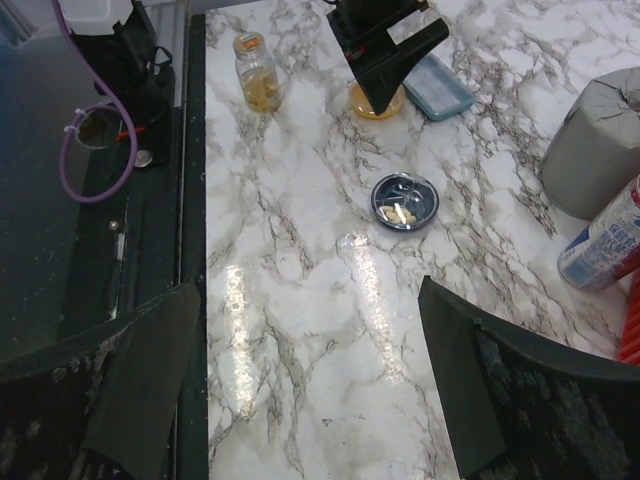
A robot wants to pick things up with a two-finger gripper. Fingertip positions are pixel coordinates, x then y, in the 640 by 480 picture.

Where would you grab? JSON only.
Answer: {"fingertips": [[364, 200], [443, 213]]}

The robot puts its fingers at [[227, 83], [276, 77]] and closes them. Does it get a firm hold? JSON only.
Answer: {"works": false, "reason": "misses"}

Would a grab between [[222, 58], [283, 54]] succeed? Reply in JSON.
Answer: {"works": true}

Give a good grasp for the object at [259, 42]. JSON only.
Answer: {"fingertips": [[225, 66], [279, 59]]}

